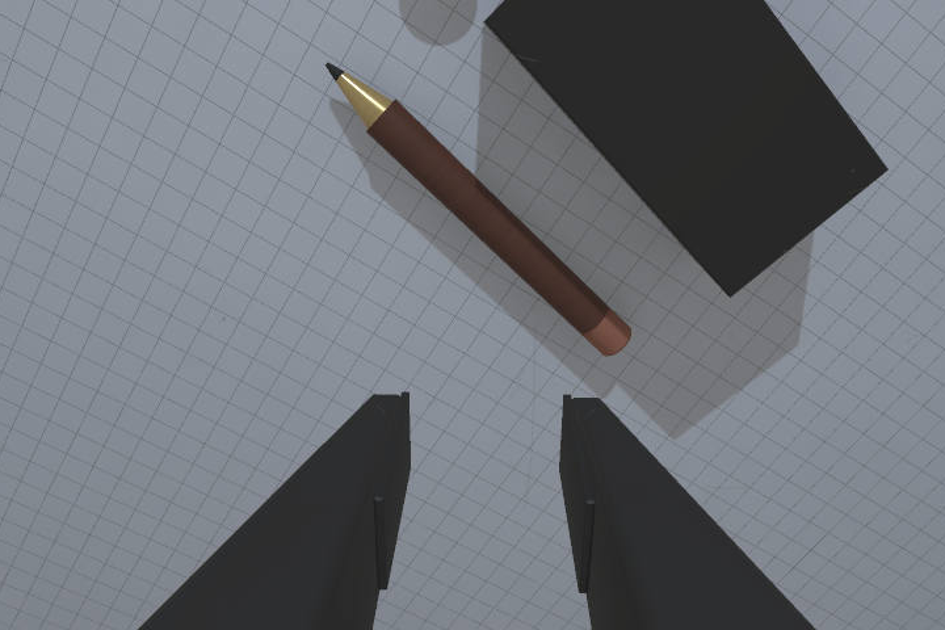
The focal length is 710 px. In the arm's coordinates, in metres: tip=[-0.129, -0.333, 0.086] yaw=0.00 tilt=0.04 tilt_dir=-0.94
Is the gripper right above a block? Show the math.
Block: at (700, 118)
Spot straight below the gripper: (480, 247)
Offset right in the picture ≈ 0.060 m
Offset up in the picture ≈ 0.049 m
Picture right, in the arm's axes = (cos(yaw), sin(yaw)) = (cos(0.00), sin(0.00)) = (1.000, 0.000)
Picture up, in the arm's axes = (-sin(yaw), cos(yaw)) = (0.000, 1.000)
Move = offset right × picture right + offset up × picture up = 0.060 × (1.000, 0.000) + 0.049 × (0.000, 1.000) = (0.060, 0.049) m
New position = tip + move = (-0.129, -0.333) + (0.060, 0.049) = (-0.069, -0.284) m
Length of the move = √(0.060² + 0.049²) = 0.077 m
Lined up (within 0.02 m)? 0.077 ≥ 0.02, so no
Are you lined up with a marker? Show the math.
Marker: at (483, 214)
Spot straight below the gripper: (480, 247)
Offset right in the picture ≈ 0.001 m
Offset up in the picture ≈ 0.015 m
Picture right, in the arm's axes = (cos(yaw), sin(yaw)) = (cos(0.00), sin(0.00)) = (1.000, 0.000)
Picture up, in the arm's axes = (-sin(yaw), cos(yaw)) = (0.000, 1.000)
Move = offset right × picture right + offset up × picture up = 0.001 × (1.000, 0.000) + 0.015 × (0.000, 1.000) = (0.001, 0.015) m
New position = tip + move = (-0.129, -0.333) + (0.001, 0.015) = (-0.128, -0.318) m
Length of the move = √(0.001² + 0.015²) = 0.015 m
Lined up (within 0.02 m)? 0.015 < 0.02, so yes
